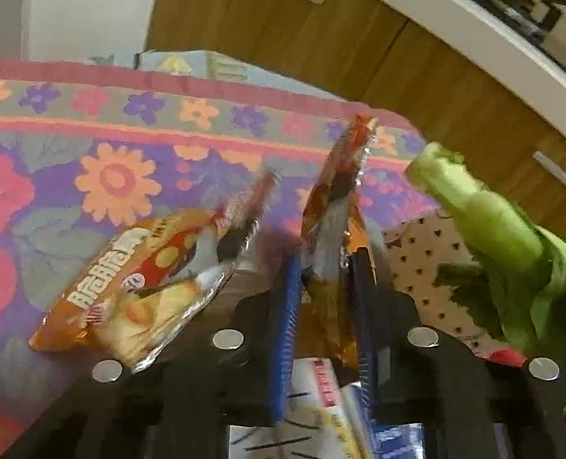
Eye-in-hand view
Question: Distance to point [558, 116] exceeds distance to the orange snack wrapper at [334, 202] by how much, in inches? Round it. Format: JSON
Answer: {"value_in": 10}

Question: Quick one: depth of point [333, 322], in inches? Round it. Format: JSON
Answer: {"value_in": 5}

